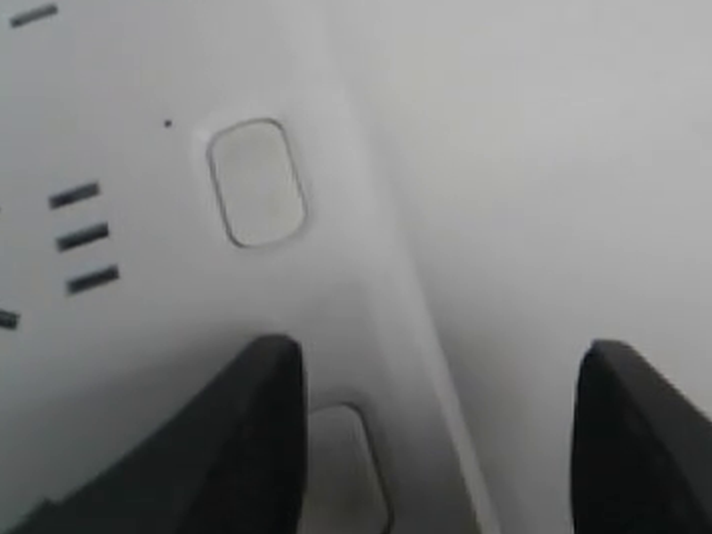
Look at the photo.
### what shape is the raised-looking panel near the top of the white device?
Rounded rectangle

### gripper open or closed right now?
The gripper is open.

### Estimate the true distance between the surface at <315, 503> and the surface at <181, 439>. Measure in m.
Just about 0.035m.

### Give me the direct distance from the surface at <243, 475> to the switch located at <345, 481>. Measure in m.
approx 0.033m

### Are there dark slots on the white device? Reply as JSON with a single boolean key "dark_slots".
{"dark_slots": true}

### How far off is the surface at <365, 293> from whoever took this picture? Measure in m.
It's 0.127m away.

